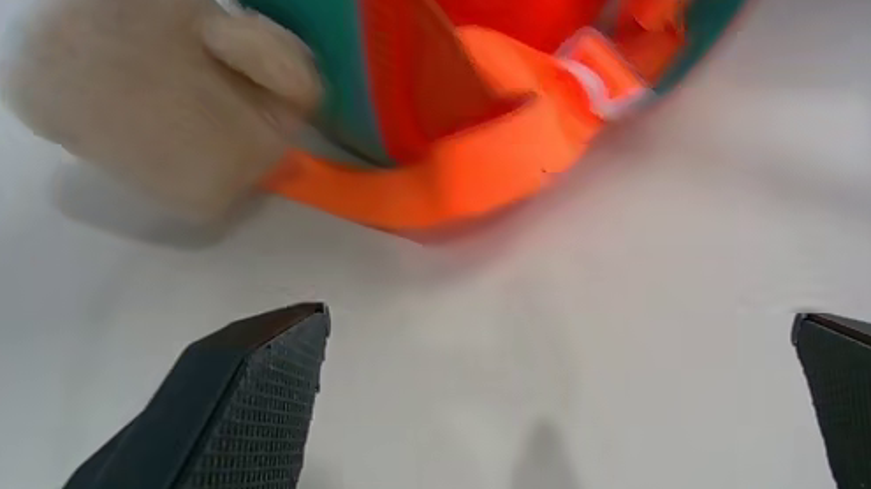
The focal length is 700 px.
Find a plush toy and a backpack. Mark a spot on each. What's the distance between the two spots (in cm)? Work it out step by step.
Plush toy: pixel (148, 83), depth ~ 19.4 cm
Backpack: pixel (493, 21), depth ~ 20.8 cm
Offset in the image plane ~ 9.9 cm
Depth offset = 20.8 - 19.4 = 1.4 cm
Distance = sqrt(offset in the image plane**2 + depth offset**2) = sqrt(9.9**2 + 1.4**2) = 10.0 cm
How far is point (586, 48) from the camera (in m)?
0.22
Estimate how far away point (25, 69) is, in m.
0.19
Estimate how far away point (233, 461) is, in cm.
7.0
